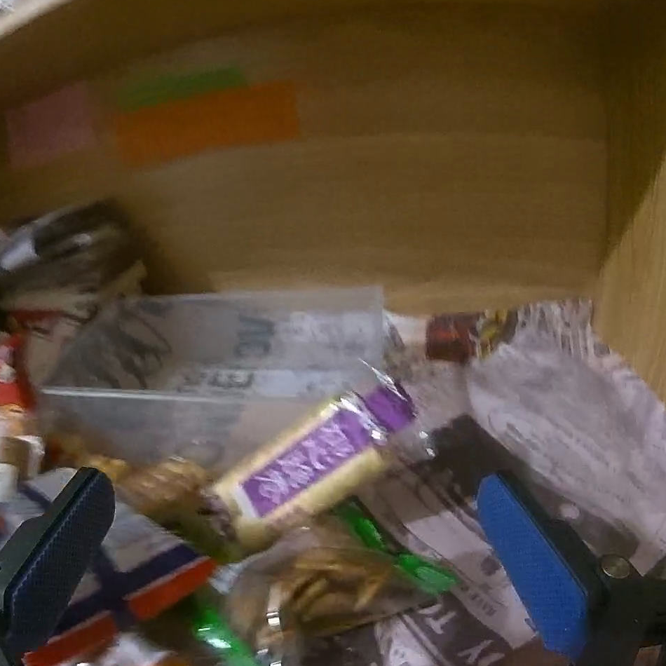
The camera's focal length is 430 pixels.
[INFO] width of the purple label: 21mm.
